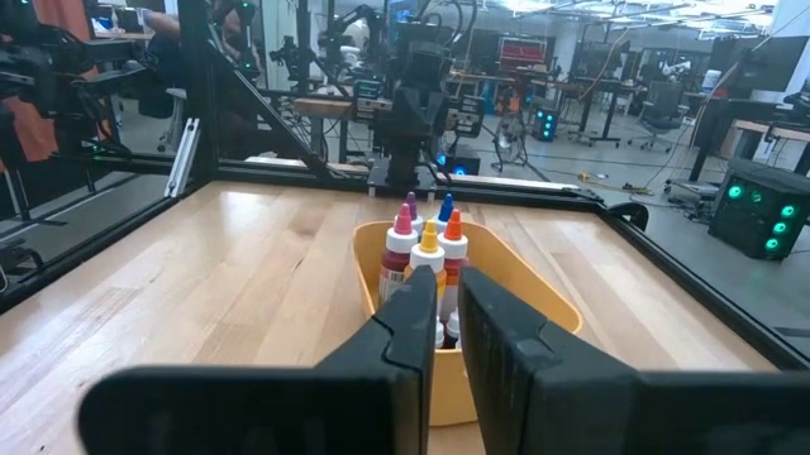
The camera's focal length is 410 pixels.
Query: Distance the end effector must still advance to come level with the bottles near [428, 247]?
Options: 8.2 in | 16.7 in | 70.0 in | 34.2 in
Result: 8.2 in
